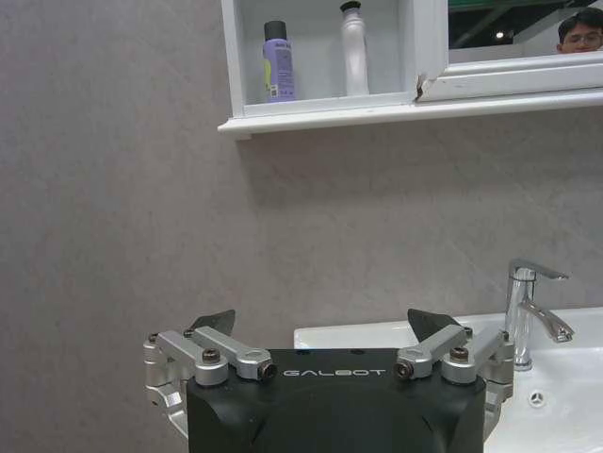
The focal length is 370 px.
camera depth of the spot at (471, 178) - 0.670 m
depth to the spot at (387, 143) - 0.663 m
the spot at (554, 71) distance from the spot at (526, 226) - 0.274 m
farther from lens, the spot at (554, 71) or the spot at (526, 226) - the spot at (526, 226)
